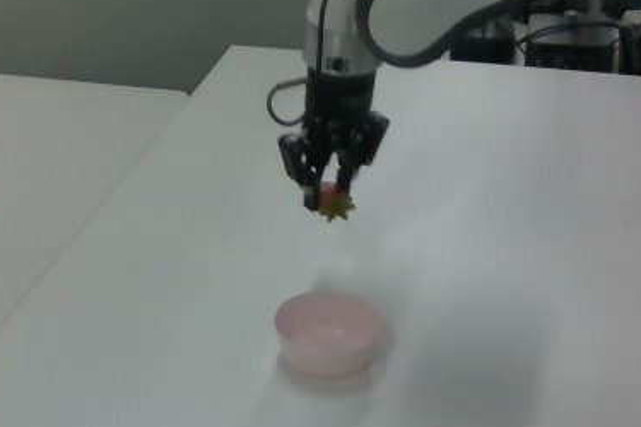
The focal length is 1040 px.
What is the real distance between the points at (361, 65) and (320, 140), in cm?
10.4
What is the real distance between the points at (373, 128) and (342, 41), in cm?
15.2
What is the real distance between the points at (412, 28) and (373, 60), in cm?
15.2
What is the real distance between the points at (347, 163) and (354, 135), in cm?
4.2
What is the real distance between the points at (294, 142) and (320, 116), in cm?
3.9
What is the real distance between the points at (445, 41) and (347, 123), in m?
0.229
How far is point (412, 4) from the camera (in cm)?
92.2
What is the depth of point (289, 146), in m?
1.143
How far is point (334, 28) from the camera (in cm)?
106.0
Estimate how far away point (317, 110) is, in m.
1.127
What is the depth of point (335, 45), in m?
1.066
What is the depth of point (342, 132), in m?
1.163
